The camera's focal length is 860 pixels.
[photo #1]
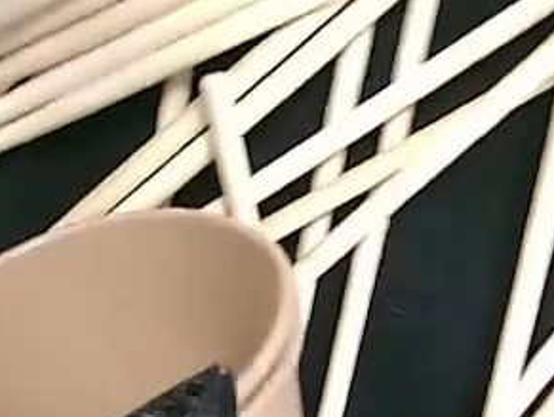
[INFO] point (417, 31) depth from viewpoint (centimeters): 18.5
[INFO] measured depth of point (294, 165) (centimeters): 18.7
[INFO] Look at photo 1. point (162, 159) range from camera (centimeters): 19.2
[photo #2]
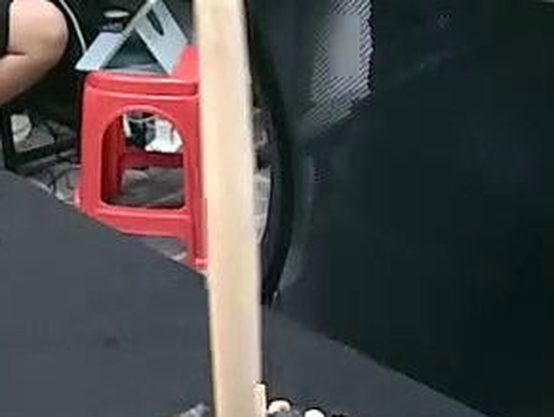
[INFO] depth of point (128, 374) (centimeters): 48.0
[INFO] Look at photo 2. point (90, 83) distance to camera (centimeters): 150.4
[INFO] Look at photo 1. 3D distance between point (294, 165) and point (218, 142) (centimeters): 1.7
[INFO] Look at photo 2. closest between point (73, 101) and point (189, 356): point (189, 356)
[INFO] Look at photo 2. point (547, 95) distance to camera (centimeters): 56.3
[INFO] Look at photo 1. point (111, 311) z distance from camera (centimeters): 19.1
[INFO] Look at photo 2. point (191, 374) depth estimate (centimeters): 48.1
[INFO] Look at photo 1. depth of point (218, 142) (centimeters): 18.5
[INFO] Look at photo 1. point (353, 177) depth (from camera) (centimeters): 18.8
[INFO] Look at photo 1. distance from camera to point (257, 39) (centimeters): 18.9
